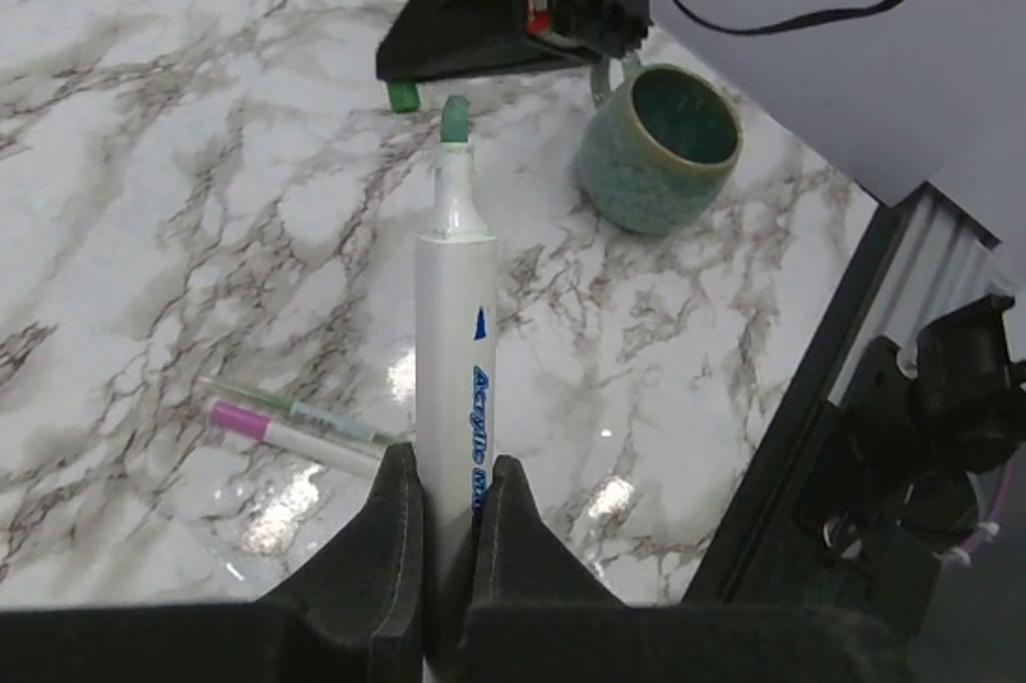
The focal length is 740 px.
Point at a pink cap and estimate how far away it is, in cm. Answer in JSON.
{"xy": [229, 416], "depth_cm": 39.9}
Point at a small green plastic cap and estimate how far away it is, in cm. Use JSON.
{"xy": [405, 94], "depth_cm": 30.8}
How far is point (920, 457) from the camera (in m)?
0.483
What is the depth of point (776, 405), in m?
0.535
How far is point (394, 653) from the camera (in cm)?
5.4
